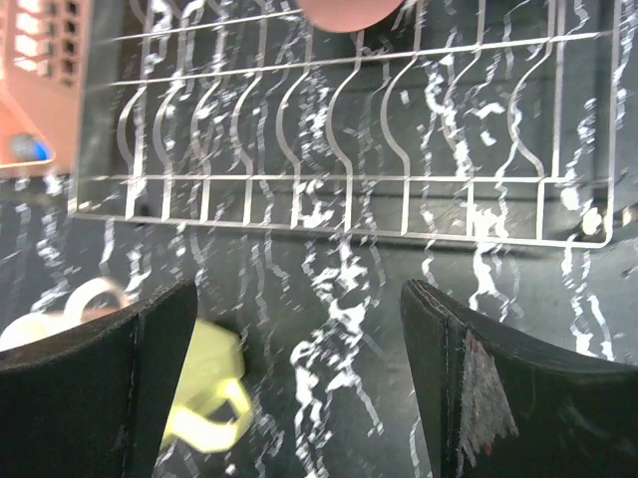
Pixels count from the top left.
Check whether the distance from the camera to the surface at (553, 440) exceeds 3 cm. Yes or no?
Yes.
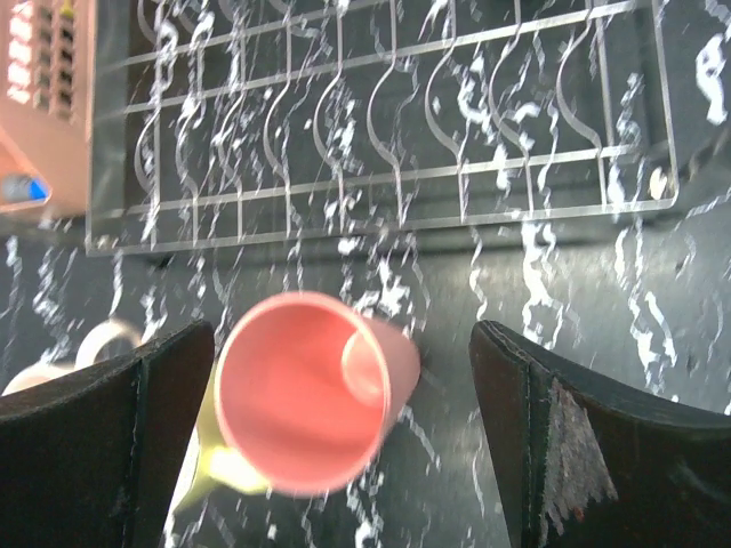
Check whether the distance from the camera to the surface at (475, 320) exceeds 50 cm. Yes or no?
No.
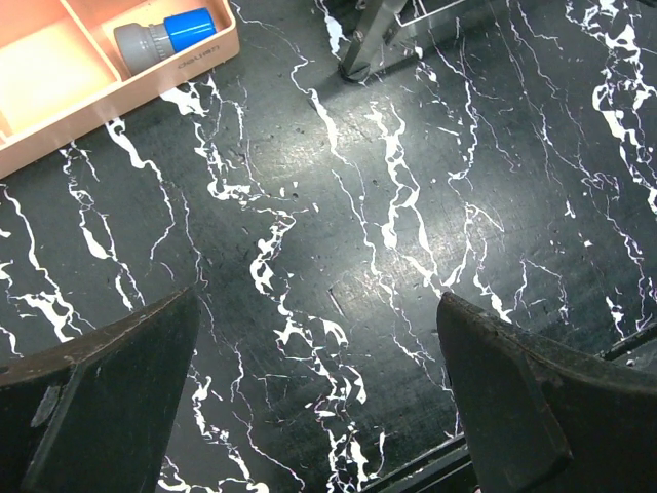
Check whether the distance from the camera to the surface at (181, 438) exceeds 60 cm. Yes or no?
No.
